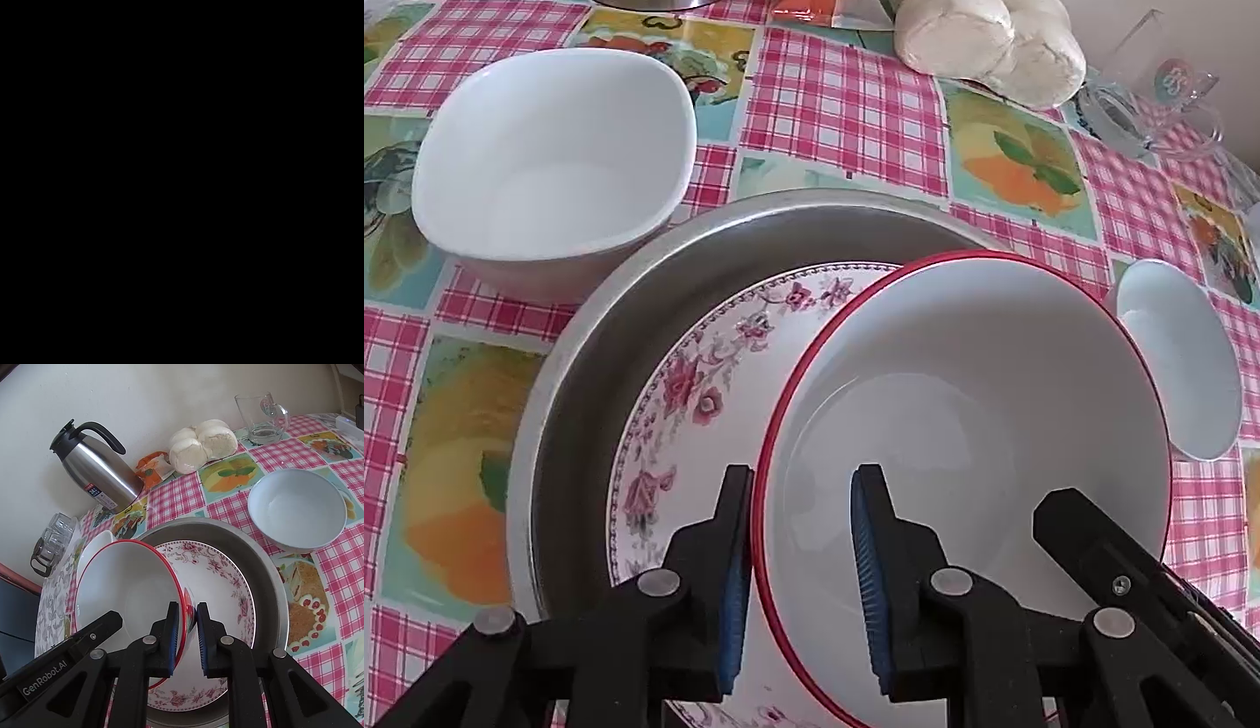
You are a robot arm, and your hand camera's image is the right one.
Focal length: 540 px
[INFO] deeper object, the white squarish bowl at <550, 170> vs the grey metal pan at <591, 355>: the white squarish bowl
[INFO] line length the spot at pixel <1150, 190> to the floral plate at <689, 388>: 16.2 inches
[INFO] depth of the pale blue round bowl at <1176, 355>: 10.4 inches
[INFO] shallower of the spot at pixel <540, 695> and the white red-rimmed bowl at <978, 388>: the spot at pixel <540, 695>
